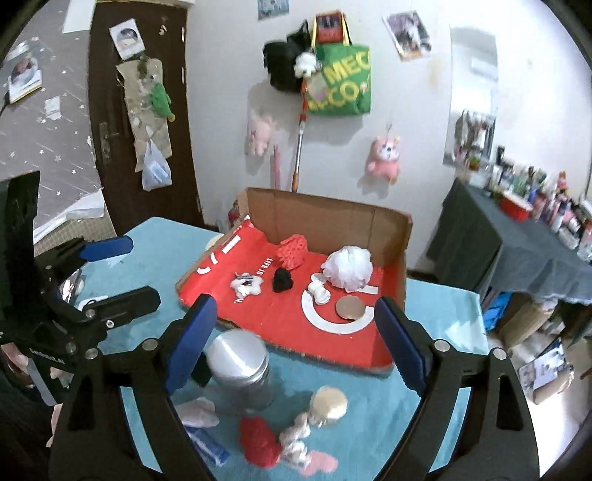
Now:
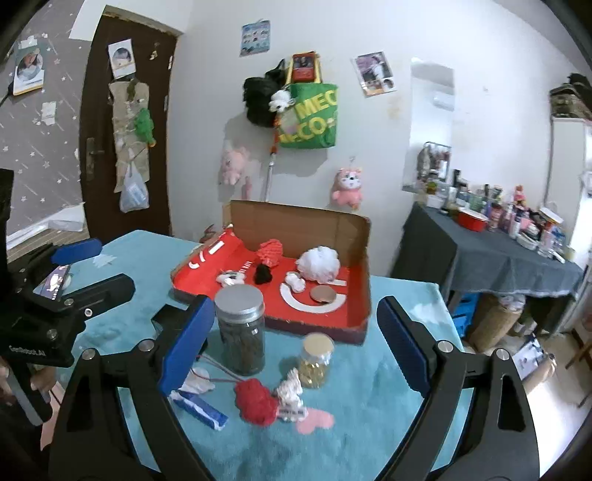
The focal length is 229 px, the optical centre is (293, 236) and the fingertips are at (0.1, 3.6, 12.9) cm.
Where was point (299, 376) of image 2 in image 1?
[307, 421]
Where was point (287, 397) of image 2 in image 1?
[290, 447]
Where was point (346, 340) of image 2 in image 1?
[368, 373]
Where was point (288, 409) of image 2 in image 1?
[289, 459]
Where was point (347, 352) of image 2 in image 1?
[367, 387]
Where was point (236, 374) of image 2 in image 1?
[242, 408]
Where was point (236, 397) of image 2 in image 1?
[240, 436]
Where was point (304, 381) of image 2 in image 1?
[313, 424]
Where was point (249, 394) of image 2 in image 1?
[252, 438]
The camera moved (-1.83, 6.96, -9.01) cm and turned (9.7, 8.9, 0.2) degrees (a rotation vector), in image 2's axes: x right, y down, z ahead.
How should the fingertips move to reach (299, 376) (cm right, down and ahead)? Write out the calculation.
In image 1: (307, 421)
Lens distortion: too large to triangulate
Estimated depth ≈ 25.9 cm
Right of the camera ≈ 0.7 cm
Down from the camera ≈ 18.4 cm
Offset = (right, down, depth) - fingertips = (0.7, 18.4, 25.9) - (0.1, 3.6, 12.9) = (0.6, 14.8, 13.0) cm
Is that point where the fingertips would close? no
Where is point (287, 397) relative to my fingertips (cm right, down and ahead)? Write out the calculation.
In image 1: (290, 447)
Lens distortion: too large to triangulate
Estimated depth ≈ 21.5 cm
Right of the camera ≈ -0.7 cm
Down from the camera ≈ 18.5 cm
Offset = (right, down, depth) - fingertips = (-0.7, 18.5, 21.5) - (0.1, 3.6, 12.9) = (-0.8, 14.9, 8.6) cm
Is that point where the fingertips would close? no
